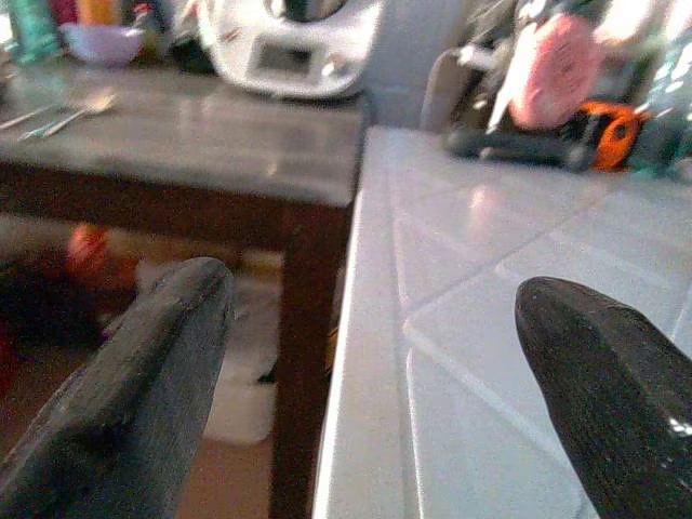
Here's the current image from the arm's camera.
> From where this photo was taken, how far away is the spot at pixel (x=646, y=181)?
Roughly 596 mm.
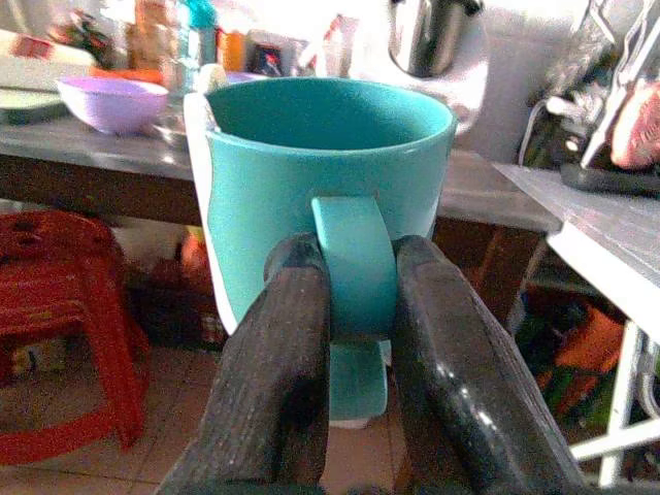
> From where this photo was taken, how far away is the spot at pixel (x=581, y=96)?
Roughly 911 mm.
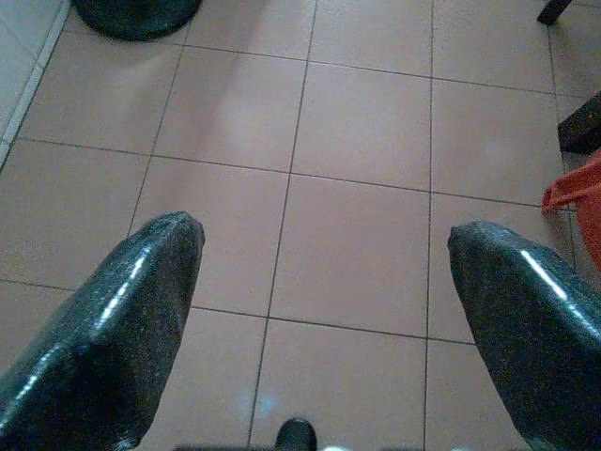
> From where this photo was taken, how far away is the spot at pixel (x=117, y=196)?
Roughly 801 mm.
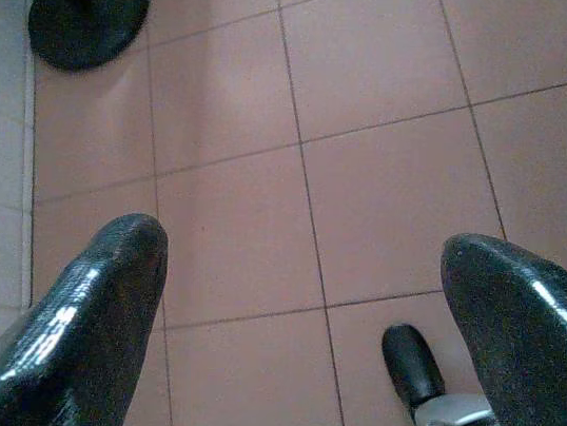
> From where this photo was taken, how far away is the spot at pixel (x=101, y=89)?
Roughly 961 mm.
